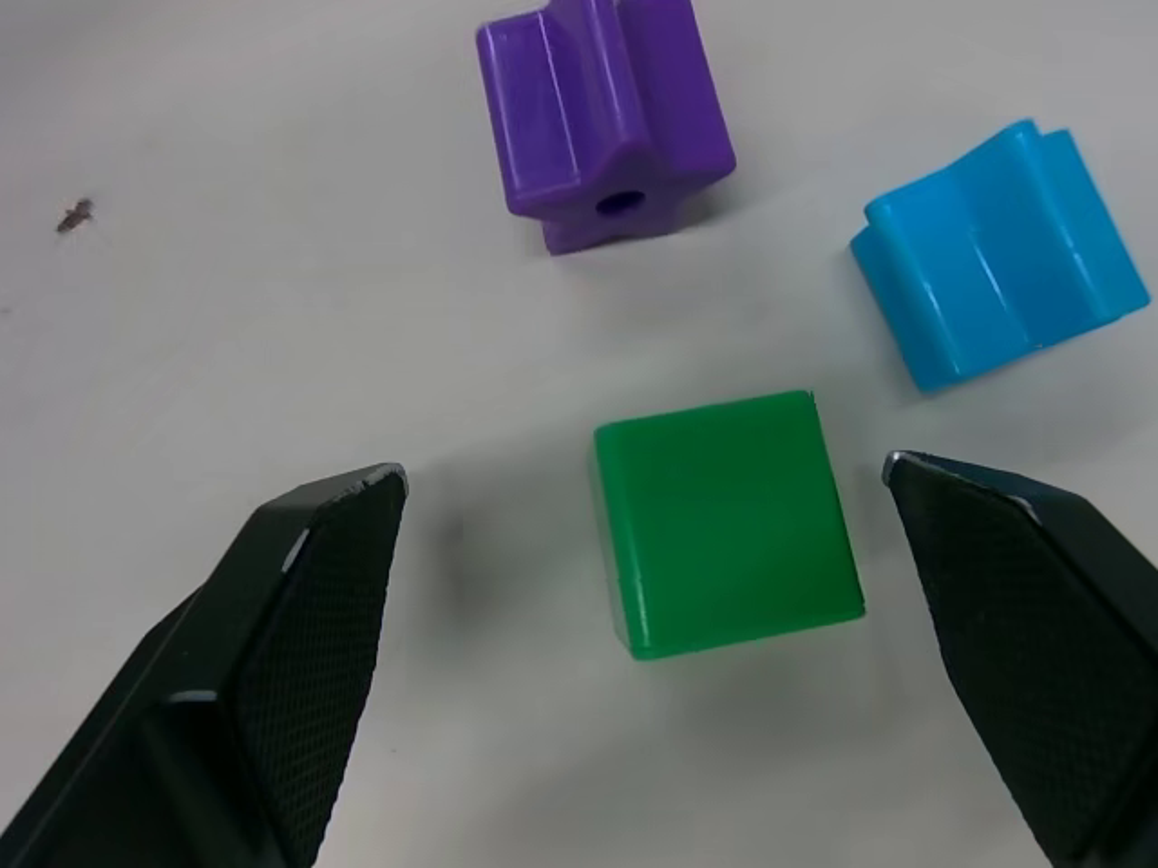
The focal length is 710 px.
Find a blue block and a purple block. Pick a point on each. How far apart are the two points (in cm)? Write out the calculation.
Blue block: at (996, 250), depth ≈ 10.0 cm
Purple block: at (607, 118), depth ≈ 9.0 cm
Difference in the image plane ≈ 5.7 cm
Depth difference = 10.0 - 9.0 = 1.0 cm
Straight-line distance = sqrt(difference in the image plane^2 + depth difference^2) = sqrt(5.7^2 + 1.0^2) = 5.8 cm
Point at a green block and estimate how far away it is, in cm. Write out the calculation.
Location: (728, 521)
Edges: (605, 547), (841, 500)
Apparent size = sqrt((841 - 605)^2 + (547 - 500)^2) = 241 px
Physical size ≈ 3.1 cm
Depth = focal length * physical size / apparent size = 710 * 3.1 / 241 = 9.1 cm
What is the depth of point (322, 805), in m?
0.072
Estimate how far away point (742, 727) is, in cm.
10.3
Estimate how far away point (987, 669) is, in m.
0.079
